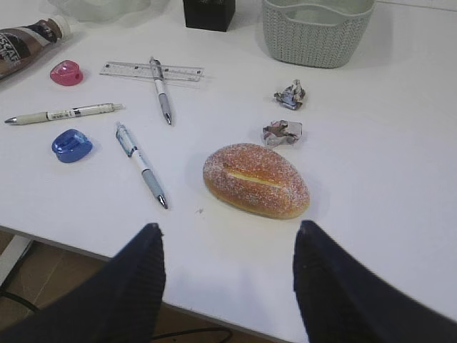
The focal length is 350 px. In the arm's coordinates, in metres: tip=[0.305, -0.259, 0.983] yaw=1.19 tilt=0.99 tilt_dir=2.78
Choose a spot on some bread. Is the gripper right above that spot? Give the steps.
Bread: at (250, 176)
Going straight down, the gripper lands at: (229, 323)
Offset right in the image ≈ 0.023 m
Offset up in the image ≈ 0.122 m
Image right, in the arm's axes = (cos(yaw), sin(yaw)) = (cos(1.19), sin(1.19)) = (0.372, 0.928)
Image up, in the arm's axes = (-sin(yaw), cos(yaw)) = (-0.928, 0.372)
Move = offset right × image right + offset up × image up = 0.023 × (0.372, 0.928) + 0.122 × (-0.928, 0.372) = (-0.105, 0.067) m
New position = tip + move = (0.305, -0.259) + (-0.105, 0.067) = (0.200, -0.192) m
Distance to move = √((-0.105)² + 0.067²) = 0.125 m
Lined up (within 0.02 m)? 0.125 ≥ 0.02, so no
